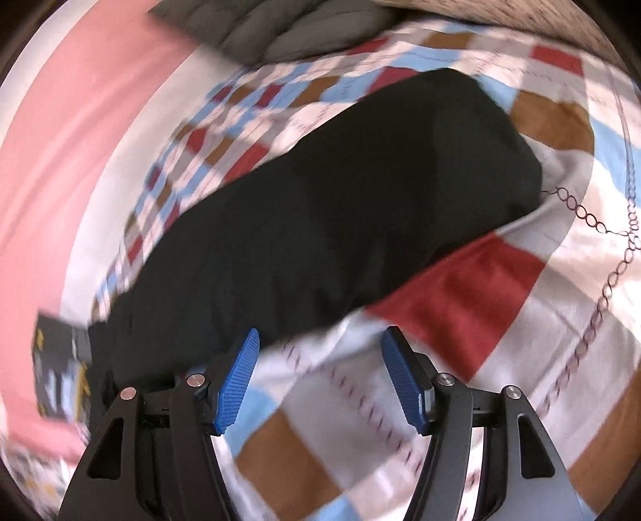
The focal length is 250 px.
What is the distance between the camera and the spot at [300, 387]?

13.2 cm

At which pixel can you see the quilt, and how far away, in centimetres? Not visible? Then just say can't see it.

[472, 289], 10.2 cm

